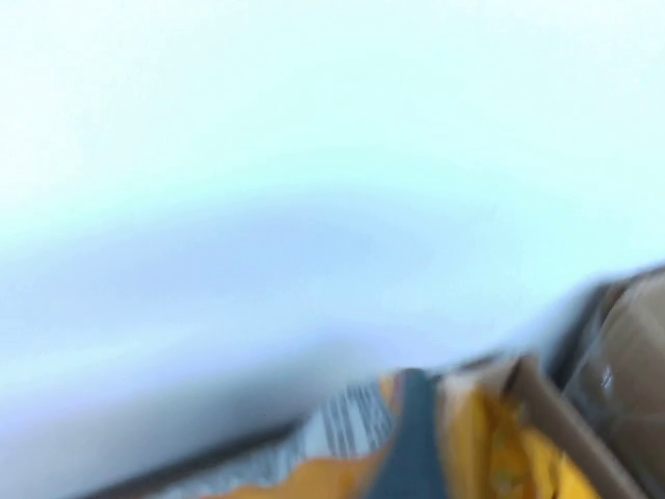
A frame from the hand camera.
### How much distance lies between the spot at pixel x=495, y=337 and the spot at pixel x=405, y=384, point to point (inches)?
8.8 in.

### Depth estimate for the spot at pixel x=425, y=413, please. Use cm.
9.2 cm.

